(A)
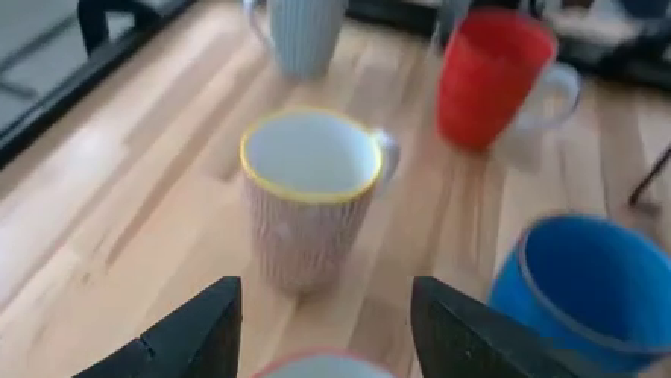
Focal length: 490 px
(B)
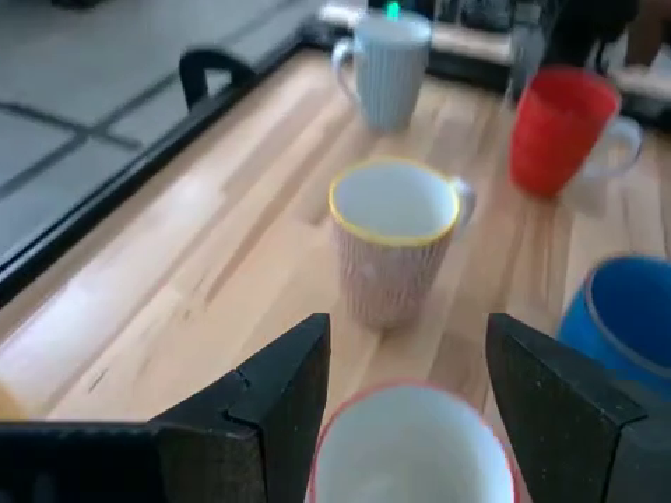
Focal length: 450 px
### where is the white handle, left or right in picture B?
right

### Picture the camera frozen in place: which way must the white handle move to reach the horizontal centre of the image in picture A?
left

